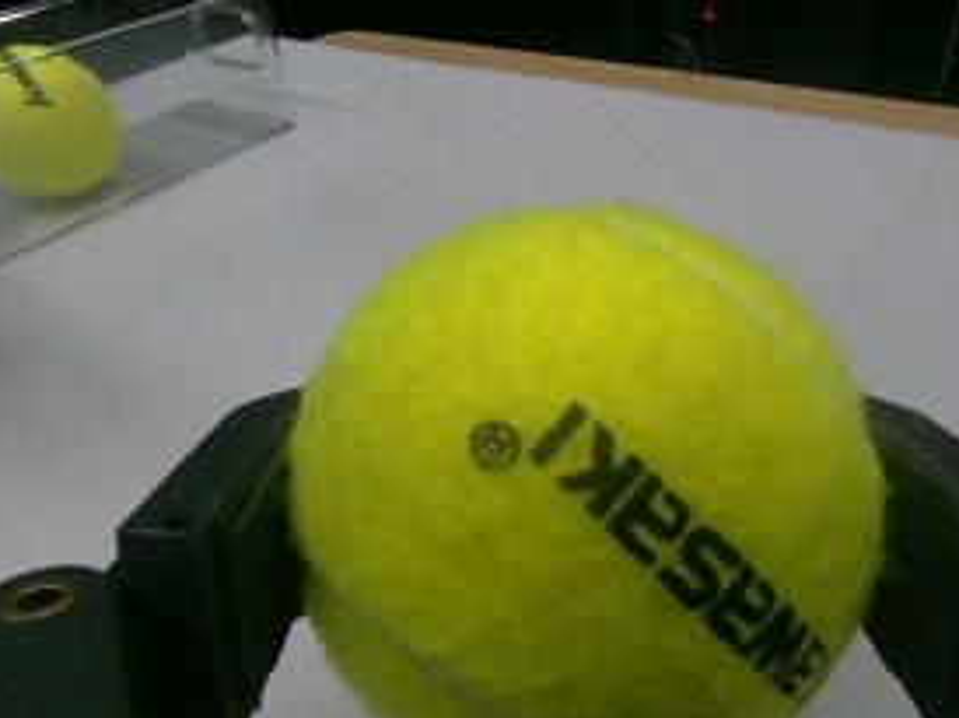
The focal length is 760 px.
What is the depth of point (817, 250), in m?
0.284
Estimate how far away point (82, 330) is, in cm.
28.1
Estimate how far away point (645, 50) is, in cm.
158.9
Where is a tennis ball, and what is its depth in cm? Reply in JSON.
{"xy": [586, 481], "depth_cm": 6.6}
